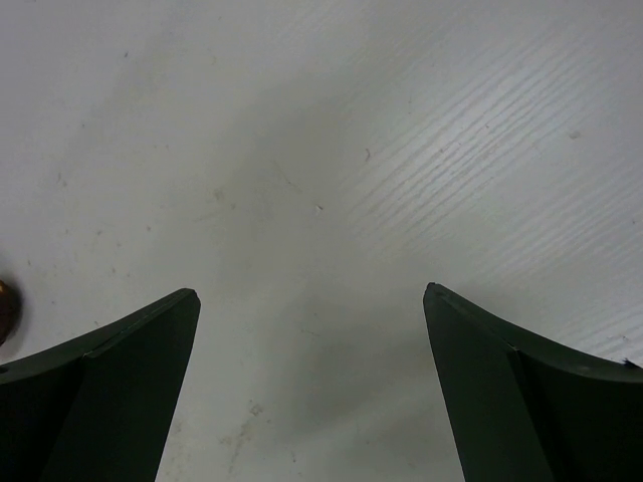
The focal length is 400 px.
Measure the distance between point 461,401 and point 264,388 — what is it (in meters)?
0.149

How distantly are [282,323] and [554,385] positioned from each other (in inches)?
6.81

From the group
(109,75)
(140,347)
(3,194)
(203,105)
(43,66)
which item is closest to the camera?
(140,347)

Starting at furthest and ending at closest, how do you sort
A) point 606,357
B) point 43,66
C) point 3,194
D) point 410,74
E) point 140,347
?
point 3,194, point 43,66, point 410,74, point 606,357, point 140,347

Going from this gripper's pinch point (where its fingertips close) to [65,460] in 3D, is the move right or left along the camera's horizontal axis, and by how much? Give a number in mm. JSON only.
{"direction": "left", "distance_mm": 44}

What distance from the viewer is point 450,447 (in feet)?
0.630

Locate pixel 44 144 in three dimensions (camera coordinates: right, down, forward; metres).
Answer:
(-0.211, -0.076, 0.295)

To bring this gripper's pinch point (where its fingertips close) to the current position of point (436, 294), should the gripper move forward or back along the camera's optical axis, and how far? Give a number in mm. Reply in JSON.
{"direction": "back", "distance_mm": 19}

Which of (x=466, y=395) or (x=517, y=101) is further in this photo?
(x=517, y=101)

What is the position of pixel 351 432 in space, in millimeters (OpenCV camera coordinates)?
(15, 101, 212)

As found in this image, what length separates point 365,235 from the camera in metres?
0.203

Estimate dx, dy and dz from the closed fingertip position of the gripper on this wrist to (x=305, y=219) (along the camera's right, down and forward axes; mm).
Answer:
(-4, -33, 66)

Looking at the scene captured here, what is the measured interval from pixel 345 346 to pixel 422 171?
9.9 cm

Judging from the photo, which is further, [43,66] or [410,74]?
[43,66]

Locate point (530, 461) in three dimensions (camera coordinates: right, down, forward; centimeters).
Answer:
(3.9, 4.1, 7.3)

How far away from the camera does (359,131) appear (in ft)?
0.662

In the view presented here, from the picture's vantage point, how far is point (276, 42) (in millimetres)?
217

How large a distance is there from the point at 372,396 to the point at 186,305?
0.383 ft

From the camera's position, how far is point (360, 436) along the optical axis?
210 mm

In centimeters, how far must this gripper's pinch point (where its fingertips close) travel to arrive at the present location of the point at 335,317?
6.7

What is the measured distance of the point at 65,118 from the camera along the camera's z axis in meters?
0.285

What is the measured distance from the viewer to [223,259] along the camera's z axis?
0.779ft

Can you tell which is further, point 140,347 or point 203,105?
point 203,105

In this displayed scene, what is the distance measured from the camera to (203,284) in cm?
24.4

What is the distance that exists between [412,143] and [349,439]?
0.159m

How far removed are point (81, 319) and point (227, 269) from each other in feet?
0.454

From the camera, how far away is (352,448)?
0.212m
